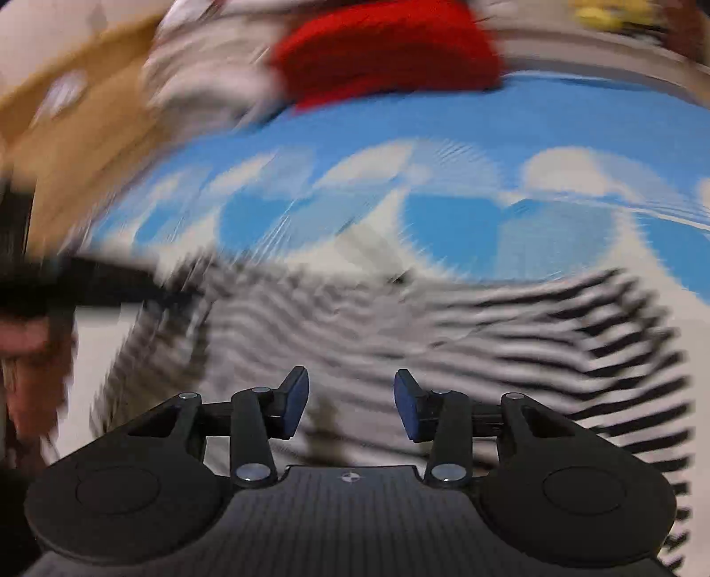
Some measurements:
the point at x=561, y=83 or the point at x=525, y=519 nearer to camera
The point at x=525, y=519.
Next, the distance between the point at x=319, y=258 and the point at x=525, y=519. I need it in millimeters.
345 mm.
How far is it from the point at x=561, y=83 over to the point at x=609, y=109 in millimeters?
199 mm.
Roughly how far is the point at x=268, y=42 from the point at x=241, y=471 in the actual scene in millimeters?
1004 mm.
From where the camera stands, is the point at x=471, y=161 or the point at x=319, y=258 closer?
The point at x=319, y=258.
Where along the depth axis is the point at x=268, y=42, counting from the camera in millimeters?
701 mm.
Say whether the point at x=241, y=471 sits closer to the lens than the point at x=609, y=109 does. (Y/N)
Y.
